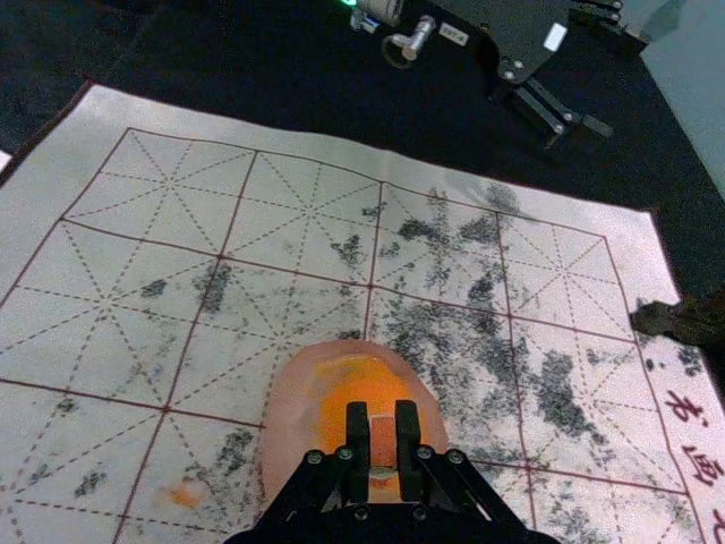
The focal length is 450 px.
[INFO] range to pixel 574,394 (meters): 0.281
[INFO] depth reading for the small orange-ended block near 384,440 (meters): 0.156
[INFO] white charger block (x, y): White charger block not visible.
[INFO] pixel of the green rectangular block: No green rectangular block in this image.
